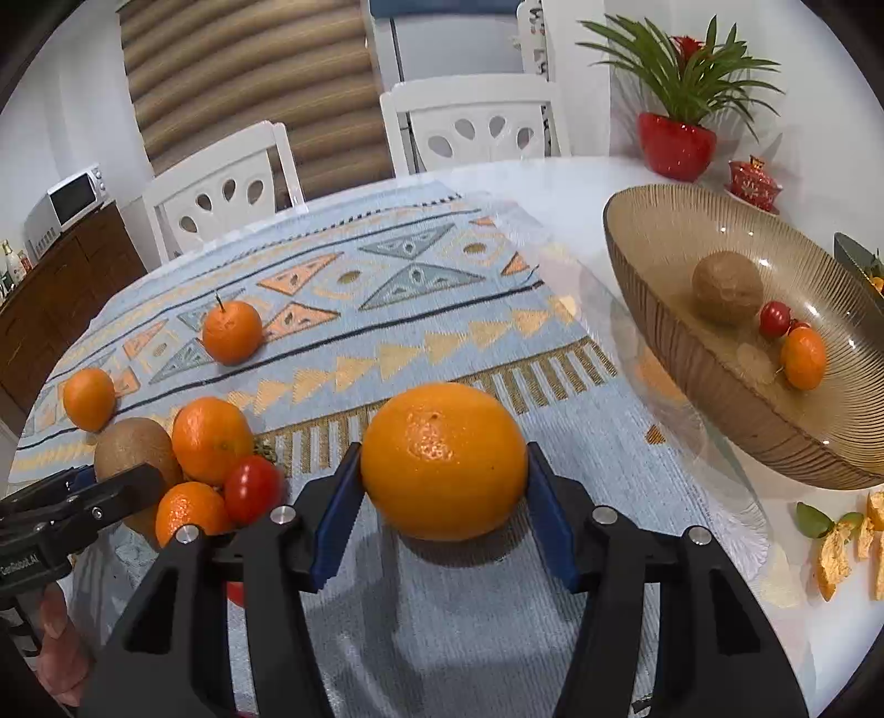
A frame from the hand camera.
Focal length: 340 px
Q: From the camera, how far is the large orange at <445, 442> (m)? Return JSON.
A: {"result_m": 0.097}
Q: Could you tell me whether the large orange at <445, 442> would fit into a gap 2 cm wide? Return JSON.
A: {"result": false}
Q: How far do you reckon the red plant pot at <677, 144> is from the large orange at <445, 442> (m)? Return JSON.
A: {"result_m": 0.621}
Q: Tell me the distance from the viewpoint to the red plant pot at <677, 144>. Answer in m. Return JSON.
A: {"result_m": 0.378}
